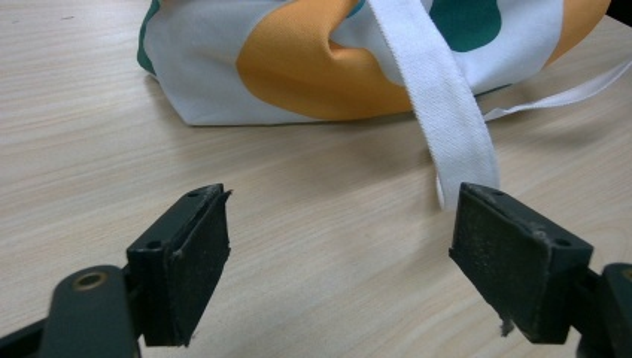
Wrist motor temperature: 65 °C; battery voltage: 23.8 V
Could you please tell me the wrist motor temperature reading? 65 °C
Please identify which of the strap near 455,112 and the spot at pixel 197,197 is nearest the camera. the spot at pixel 197,197
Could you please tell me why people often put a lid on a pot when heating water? A lid keeps heat in, so the water boils sooner.
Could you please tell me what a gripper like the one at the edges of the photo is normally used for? Grasping and holding objects
please estimate depth for the spot at pixel 370,227 approximately 174 millimetres
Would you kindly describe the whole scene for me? Two dark gripper fingers are open above a pale, wood-grained surface. Beyond them lies a white fabric item with orange and green rounded patches, and a white strap hangs down from it towards the gripper.
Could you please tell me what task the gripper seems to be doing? Possibly reaching for a strap
